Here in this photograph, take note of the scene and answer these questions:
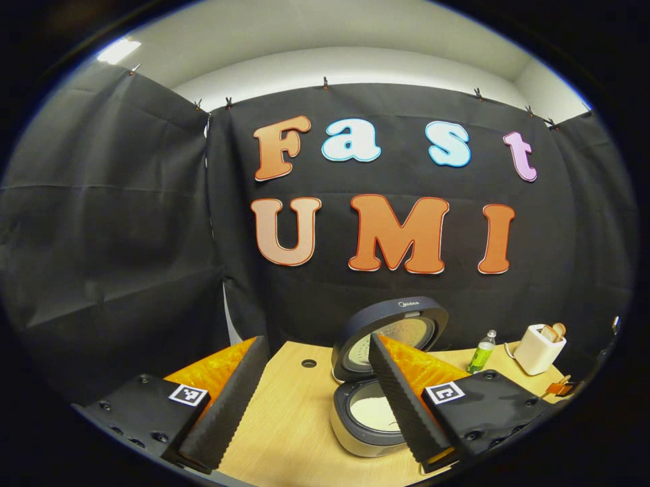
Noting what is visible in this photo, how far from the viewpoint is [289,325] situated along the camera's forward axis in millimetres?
1012

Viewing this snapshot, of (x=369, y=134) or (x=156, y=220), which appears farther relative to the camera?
(x=369, y=134)

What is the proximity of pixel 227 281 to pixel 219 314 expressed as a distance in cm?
20.9

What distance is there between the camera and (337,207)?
83.6 cm

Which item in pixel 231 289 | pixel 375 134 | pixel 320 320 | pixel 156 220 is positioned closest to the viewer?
pixel 156 220

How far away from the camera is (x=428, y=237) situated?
29.86 inches

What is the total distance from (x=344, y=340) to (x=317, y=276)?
0.573m

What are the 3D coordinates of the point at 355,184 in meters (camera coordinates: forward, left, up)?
(0.815, -0.120, 0.260)

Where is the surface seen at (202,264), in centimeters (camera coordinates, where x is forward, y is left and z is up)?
(91.0, 58.0, -11.4)

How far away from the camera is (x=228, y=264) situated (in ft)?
3.347

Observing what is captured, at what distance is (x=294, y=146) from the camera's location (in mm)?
864

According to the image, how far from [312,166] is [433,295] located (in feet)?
2.554

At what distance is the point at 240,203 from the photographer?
3.255 feet

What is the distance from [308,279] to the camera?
3.009 feet

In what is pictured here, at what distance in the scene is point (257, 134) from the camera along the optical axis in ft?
2.938

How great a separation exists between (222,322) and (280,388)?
609mm

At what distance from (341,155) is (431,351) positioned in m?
1.042

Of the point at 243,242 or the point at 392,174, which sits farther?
the point at 243,242

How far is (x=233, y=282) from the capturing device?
1.039 m

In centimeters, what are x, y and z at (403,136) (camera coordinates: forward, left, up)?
(75.1, -33.0, 49.7)

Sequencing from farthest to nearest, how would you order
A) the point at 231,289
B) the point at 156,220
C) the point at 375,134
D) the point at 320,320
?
the point at 231,289
the point at 320,320
the point at 375,134
the point at 156,220

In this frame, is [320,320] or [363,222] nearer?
[363,222]

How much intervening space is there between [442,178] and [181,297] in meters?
1.192
